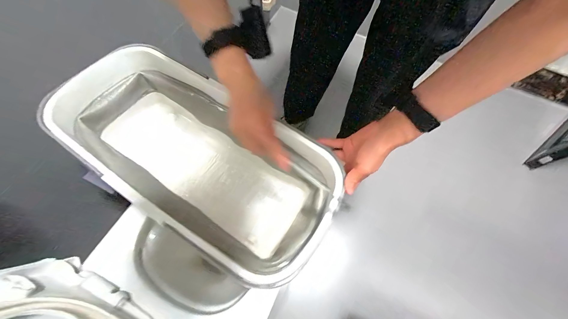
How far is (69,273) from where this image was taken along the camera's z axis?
1.330 feet

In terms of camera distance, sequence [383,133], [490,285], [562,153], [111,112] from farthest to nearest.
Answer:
1. [490,285]
2. [562,153]
3. [111,112]
4. [383,133]

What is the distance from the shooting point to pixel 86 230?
1.932 ft

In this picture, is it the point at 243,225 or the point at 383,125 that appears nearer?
the point at 383,125

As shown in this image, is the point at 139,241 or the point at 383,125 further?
the point at 139,241

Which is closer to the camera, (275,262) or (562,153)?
(275,262)

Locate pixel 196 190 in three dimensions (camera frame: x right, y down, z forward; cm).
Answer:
(-19.2, 6.8, 52.4)

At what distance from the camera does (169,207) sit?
0.447 m

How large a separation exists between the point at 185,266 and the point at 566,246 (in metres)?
1.540

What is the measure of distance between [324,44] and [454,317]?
4.364 ft

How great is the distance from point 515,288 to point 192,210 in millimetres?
1429

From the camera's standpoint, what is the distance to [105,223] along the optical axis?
63.5 cm

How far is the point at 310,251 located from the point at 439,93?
10.71 inches

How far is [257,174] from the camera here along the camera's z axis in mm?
554

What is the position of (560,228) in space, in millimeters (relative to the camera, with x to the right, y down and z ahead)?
(1251, 310, 1079)

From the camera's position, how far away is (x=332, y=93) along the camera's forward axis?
0.969m

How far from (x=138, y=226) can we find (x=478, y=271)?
1486mm

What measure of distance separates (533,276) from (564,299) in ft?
0.378

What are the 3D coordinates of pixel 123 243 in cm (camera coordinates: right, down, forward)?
(-34.3, 17.9, 50.9)

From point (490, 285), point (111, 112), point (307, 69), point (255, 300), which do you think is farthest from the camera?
point (490, 285)

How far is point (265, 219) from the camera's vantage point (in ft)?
1.693

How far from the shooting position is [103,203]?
0.632 meters

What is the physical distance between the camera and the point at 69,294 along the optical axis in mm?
369
